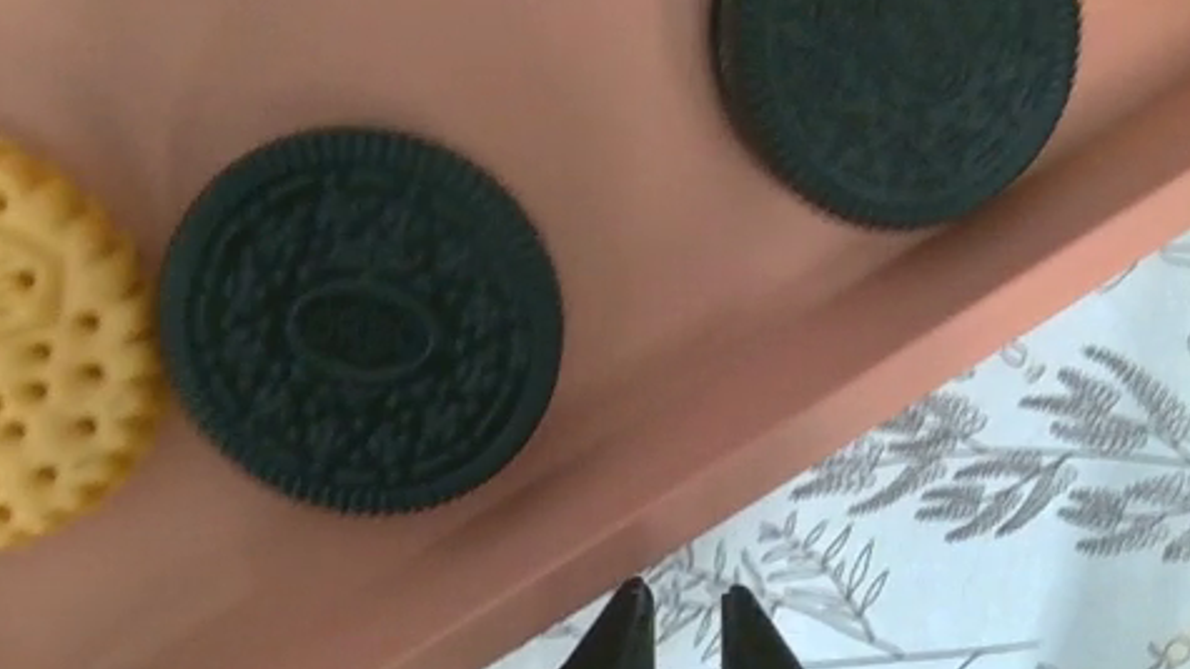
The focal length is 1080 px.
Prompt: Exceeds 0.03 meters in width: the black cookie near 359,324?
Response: Yes

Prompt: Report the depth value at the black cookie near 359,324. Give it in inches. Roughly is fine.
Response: Somewhere near 6 inches.

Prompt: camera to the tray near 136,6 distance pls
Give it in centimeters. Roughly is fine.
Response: 14 centimeters or so.

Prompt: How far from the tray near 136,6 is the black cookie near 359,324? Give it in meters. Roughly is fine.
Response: About 0.05 meters, straight-line.

